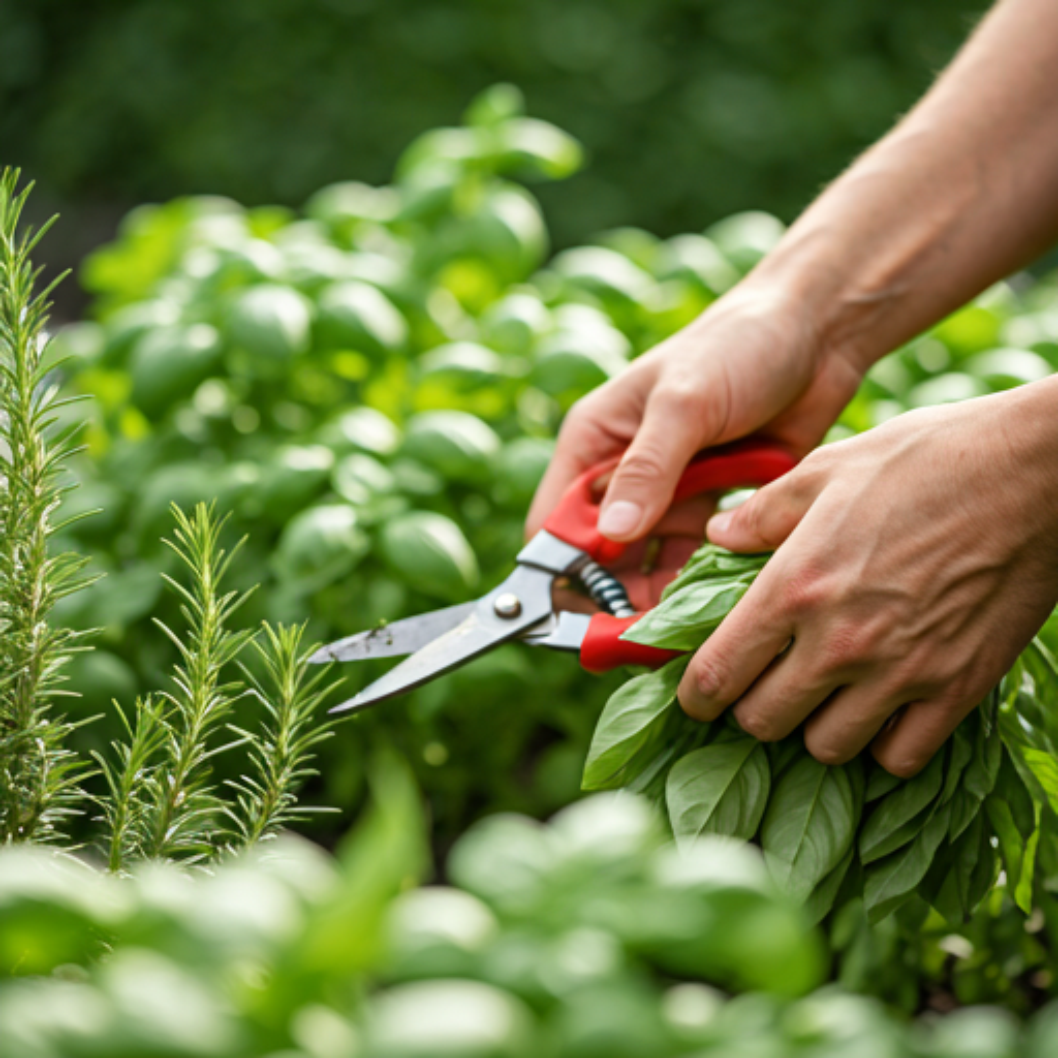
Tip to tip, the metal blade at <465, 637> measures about 3.6 inches.
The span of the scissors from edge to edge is 2.0 inches.
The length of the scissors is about 7.5 inches.
